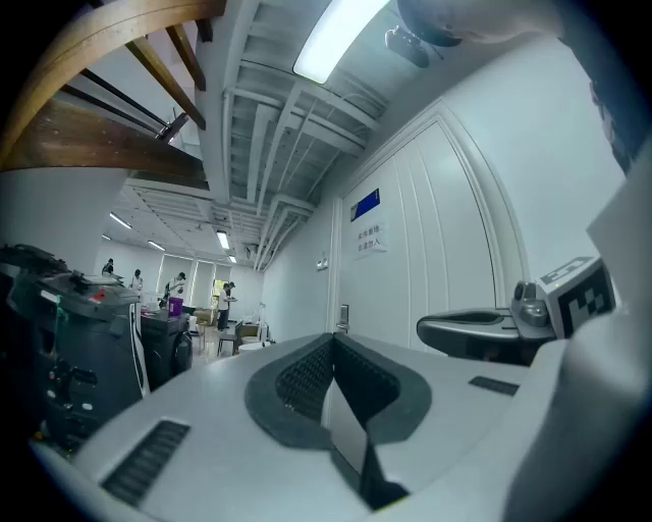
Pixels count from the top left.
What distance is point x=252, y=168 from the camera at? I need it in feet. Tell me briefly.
The range from the camera to point x=252, y=168 is 4.1 feet.
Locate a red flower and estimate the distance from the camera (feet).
I'd need a view that shows the red flower, and this one doesn't.
